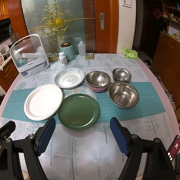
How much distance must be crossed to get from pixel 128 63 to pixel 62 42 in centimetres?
58.4

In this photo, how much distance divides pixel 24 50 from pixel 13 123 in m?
0.605

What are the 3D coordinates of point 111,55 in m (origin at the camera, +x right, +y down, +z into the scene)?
(0.190, -0.298, 0.717)

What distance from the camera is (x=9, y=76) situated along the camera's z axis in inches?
41.40

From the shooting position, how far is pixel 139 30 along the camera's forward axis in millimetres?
2244

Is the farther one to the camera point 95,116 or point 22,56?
point 22,56

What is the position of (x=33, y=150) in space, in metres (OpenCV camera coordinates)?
(-0.050, 0.055, 0.054)

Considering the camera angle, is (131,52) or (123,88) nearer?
(123,88)

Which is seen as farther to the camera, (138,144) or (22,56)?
(22,56)

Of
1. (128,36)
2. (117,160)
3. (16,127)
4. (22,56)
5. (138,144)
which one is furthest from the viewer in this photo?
(128,36)

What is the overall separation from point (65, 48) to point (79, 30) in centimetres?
22.6

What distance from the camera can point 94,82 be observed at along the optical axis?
448 millimetres

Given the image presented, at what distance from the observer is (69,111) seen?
1.213 ft

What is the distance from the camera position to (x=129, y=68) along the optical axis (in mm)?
591

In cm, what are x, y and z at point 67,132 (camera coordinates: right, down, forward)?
(-8.8, 16.7, 31.0)

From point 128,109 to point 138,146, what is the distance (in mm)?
342

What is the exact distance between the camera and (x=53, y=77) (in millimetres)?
536

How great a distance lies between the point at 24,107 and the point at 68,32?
0.656 metres

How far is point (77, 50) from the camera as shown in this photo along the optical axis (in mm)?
721

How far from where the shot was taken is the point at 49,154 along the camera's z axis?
0.244 m

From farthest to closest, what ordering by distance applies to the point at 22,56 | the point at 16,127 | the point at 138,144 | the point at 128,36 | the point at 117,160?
the point at 128,36
the point at 22,56
the point at 16,127
the point at 117,160
the point at 138,144

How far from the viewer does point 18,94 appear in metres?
0.448

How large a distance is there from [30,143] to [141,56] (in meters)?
3.109
